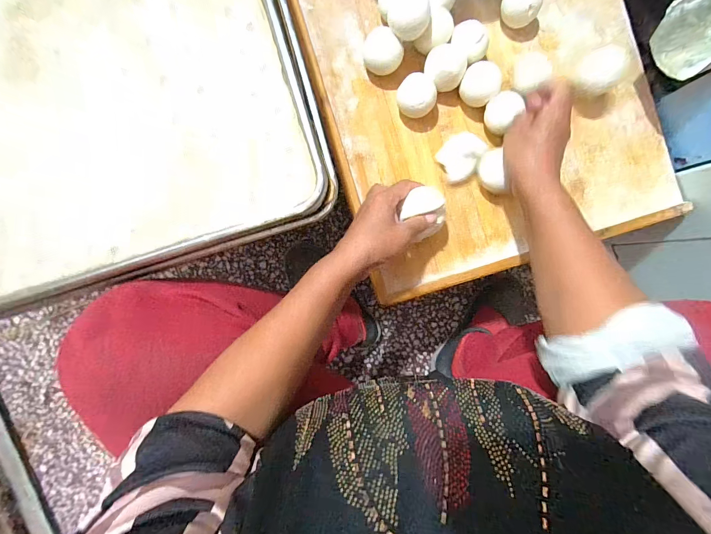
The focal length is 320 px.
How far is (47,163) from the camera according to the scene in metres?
0.361

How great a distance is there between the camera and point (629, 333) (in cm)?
25.7

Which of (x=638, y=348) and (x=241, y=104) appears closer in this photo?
(x=638, y=348)

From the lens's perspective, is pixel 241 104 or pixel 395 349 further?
pixel 395 349

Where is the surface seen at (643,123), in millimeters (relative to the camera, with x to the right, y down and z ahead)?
(385, -192, 434)

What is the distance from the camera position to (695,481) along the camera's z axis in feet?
0.555

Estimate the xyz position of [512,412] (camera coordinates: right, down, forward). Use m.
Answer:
(0.104, 0.097, 0.216)

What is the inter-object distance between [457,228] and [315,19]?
332 mm

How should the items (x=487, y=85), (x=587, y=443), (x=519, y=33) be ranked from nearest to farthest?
(x=587, y=443)
(x=487, y=85)
(x=519, y=33)

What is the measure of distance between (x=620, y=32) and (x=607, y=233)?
0.880ft

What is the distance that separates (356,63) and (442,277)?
0.303m

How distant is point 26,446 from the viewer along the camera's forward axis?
64.3 centimetres

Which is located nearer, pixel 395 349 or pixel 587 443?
pixel 587 443

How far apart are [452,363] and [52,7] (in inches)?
28.69

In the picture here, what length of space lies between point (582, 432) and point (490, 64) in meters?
0.394

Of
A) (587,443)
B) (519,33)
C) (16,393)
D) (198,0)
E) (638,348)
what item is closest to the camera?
(587,443)

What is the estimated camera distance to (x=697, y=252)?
0.488 metres

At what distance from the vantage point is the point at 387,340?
0.678 metres

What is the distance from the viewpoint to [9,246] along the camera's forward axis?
0.344m

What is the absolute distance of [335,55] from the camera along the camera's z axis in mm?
426

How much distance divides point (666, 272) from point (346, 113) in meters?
0.575

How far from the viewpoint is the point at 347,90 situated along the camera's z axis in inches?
16.73

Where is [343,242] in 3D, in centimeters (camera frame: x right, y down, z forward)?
(-1.2, -2.5, 33.1)
